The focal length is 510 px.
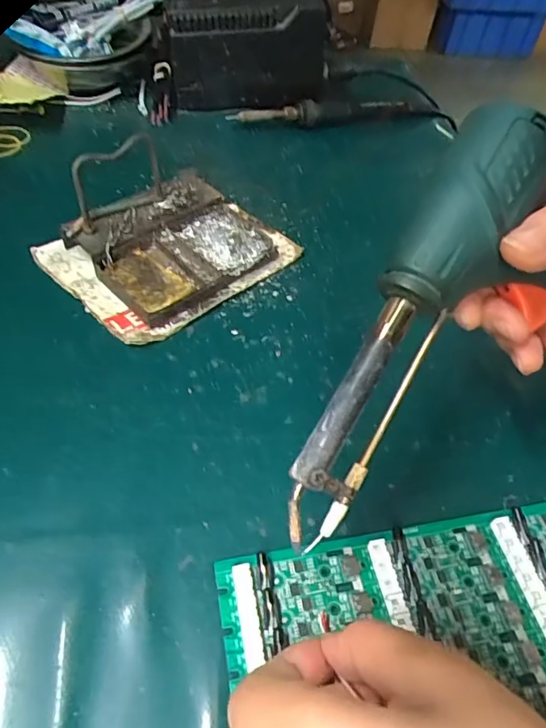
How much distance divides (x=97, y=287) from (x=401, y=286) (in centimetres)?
21.6

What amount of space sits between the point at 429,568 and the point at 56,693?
6.41 inches

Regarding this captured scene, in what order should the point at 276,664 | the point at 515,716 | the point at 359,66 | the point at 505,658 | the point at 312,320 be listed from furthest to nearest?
the point at 359,66 → the point at 312,320 → the point at 505,658 → the point at 276,664 → the point at 515,716

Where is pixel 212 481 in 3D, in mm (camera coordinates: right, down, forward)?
(-31, 60, 260)

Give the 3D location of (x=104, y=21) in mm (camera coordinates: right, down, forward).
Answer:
(-161, -328, 490)

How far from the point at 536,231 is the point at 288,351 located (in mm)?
160

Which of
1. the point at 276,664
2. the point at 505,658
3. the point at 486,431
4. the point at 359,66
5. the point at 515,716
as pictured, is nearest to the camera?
the point at 515,716

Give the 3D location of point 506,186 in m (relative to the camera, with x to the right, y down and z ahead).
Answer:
(0.089, -0.067, 0.195)

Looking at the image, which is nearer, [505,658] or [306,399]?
[505,658]

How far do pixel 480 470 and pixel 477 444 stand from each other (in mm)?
16

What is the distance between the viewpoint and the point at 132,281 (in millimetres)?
336

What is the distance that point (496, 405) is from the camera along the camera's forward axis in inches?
11.88

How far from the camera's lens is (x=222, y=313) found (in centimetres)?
33.5

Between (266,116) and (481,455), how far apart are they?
14.51 inches

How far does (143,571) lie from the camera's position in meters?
0.230

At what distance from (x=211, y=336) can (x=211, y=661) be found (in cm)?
17.9

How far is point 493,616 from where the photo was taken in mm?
224

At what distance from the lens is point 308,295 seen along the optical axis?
1.157ft

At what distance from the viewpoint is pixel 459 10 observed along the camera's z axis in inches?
90.85

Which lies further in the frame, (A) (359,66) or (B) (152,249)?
(A) (359,66)

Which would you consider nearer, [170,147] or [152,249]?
[152,249]

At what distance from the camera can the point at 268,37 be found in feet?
1.516

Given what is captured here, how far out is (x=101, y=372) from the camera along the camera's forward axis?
298mm
